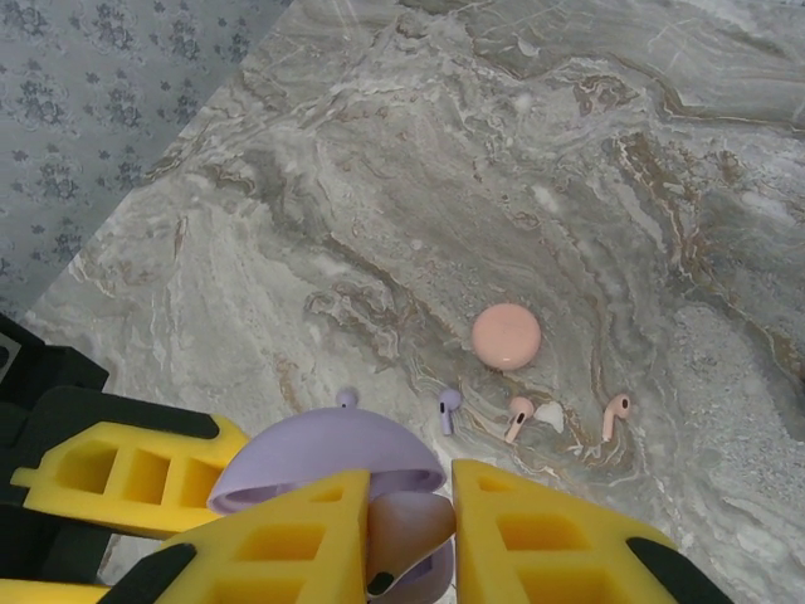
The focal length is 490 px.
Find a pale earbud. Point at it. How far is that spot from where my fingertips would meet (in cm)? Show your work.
Where the fingertips would meet: at (409, 488), depth: about 9.3 cm
Pale earbud: at (450, 397), depth: about 35.5 cm
Ahead = object depth - fingertip depth = 35.5 - 9.3 = 26.2 cm
Right of the fingertips: about 3.3 cm
Down from the fingertips: about 3.3 cm
Total distance = sqrt(ahead^2 + right^2 + down^2) = sqrt(26.2^2 + 3.3^2 + 3.3^2) = 26.6 cm
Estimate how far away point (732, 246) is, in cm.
35.1
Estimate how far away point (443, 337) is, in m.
0.39
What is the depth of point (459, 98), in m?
0.48
